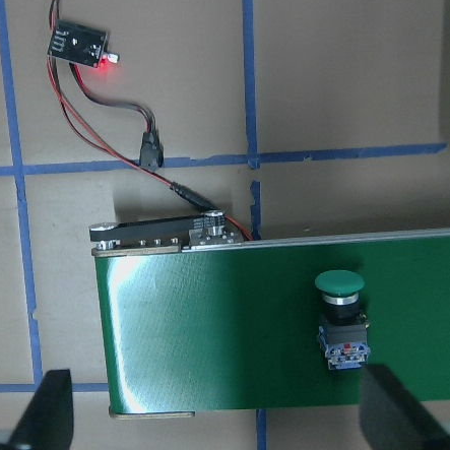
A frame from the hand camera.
At its longest, the green button at (336, 282) measures roughly 40 mm.
The z-distance from the camera to the green button at (336, 282) is 396 mm.
